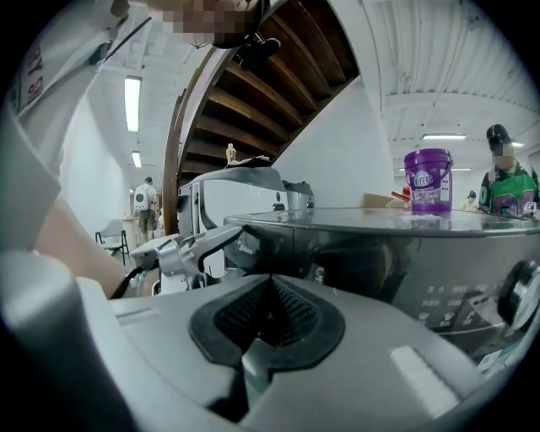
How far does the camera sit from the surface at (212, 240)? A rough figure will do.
Looks like 18 cm.
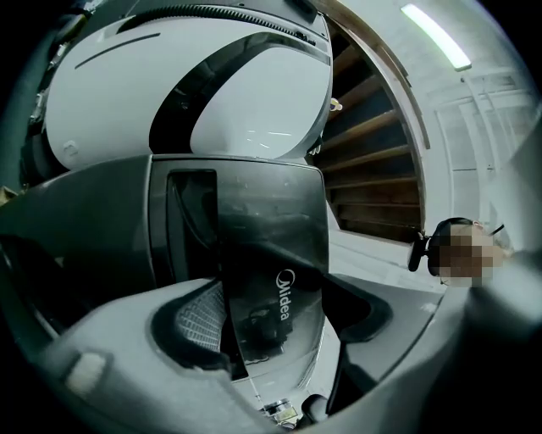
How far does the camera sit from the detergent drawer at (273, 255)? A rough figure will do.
Looks like 9 cm.
